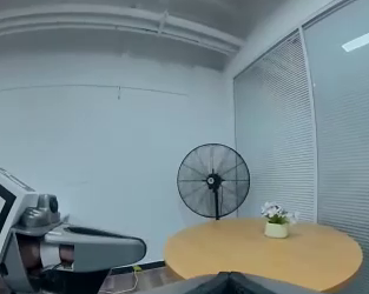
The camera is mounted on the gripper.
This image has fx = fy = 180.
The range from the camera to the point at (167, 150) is 2.13 m.
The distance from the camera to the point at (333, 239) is 0.59 m.
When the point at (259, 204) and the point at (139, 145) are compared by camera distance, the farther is the point at (139, 145).
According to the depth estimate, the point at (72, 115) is 1.97 m from the camera.
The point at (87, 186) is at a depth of 1.87 m.
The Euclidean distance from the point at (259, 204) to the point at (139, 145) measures 1.46 m.
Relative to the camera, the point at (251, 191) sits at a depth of 1.75 m.
